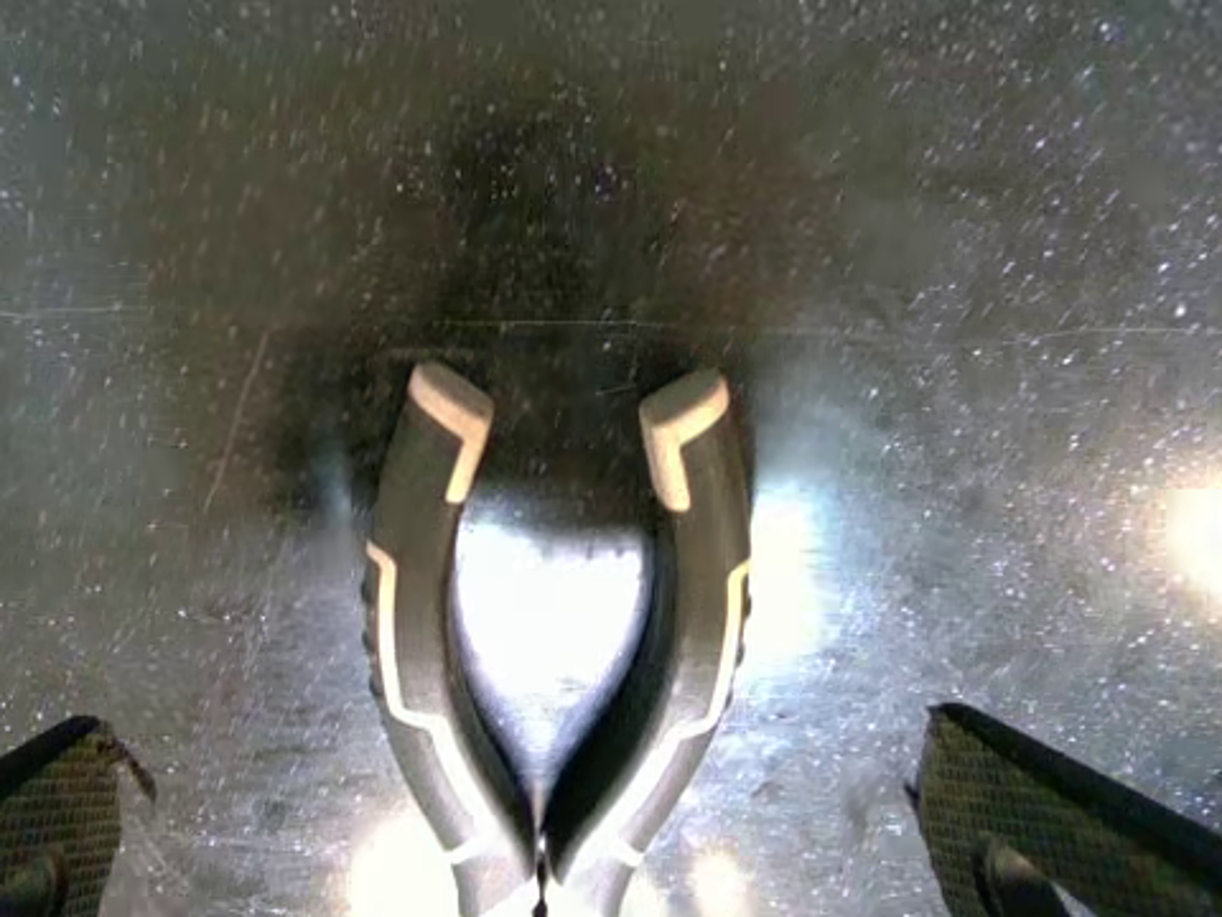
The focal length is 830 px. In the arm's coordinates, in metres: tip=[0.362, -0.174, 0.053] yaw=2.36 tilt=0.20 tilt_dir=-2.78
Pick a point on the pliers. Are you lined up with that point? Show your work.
Pliers: pixel (556, 854)
Spot straight below the gripper: (493, 614)
Offset right in the image ~ 0.009 m
Offset up in the image ~ -0.039 m
Image right, in the arm's axes = (cos(yaw), sin(yaw)) = (cos(2.36), sin(2.36)) = (-0.710, 0.704)
Image up, in the arm's axes = (-sin(yaw), cos(yaw)) = (-0.704, -0.710)
Move = offset right * image right + offset up * image up = 0.009 * (-0.710, 0.704) + (-0.039) * (-0.704, -0.710) = (0.021, 0.034) m
Target = tip + move = (0.362, -0.174) + (0.021, 0.034) = (0.383, -0.140) m
Distance to move = sqrt(0.021**2 + 0.034**2) = 0.040 m
Lined up (within 0.02 m)? 0.040 >= 0.02, so no
